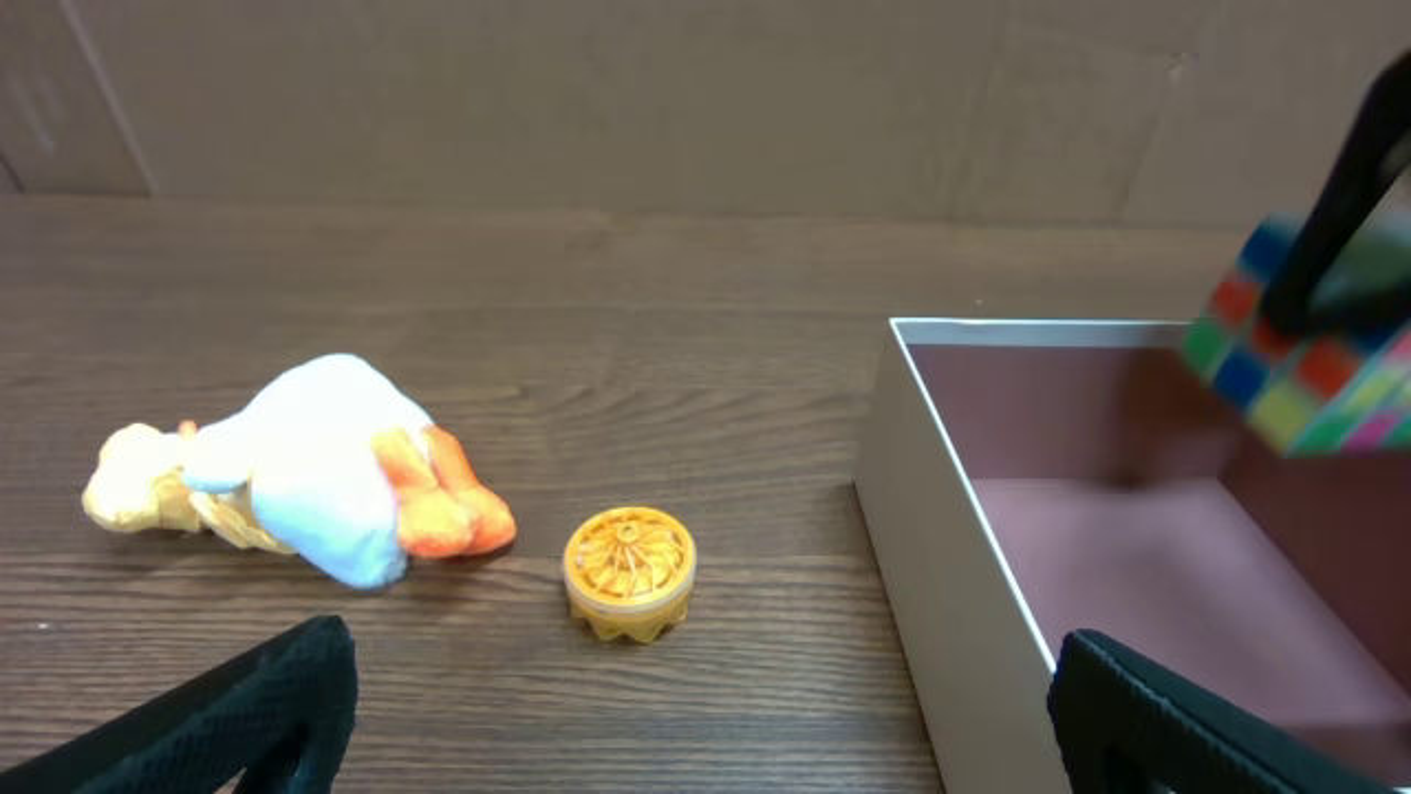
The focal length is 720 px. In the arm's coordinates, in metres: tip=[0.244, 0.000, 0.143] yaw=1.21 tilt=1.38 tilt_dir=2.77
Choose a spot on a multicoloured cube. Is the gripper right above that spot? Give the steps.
Multicoloured cube: at (1319, 389)
Spot straight below the gripper: below the picture
Error right in the picture ~ 0.194 m
Error up in the picture ~ 0.124 m
Picture right, in the arm's axes = (cos(yaw), sin(yaw)) = (cos(1.21), sin(1.21)) = (0.353, 0.936)
Picture up, in the arm's axes = (-sin(yaw), cos(yaw)) = (-0.936, 0.353)
Move = error right * picture right + error up * picture up = 0.194 * (0.353, 0.936) + 0.124 * (-0.936, 0.353) = (-0.048, 0.225) m
New position = tip + move = (0.244, 0.000) + (-0.048, 0.225) = (0.196, 0.225) m
Length of the move = sqrt((-0.048)**2 + 0.225**2) = 0.230 m
Lined up (within 0.02 m)? 0.230 >= 0.02, so no
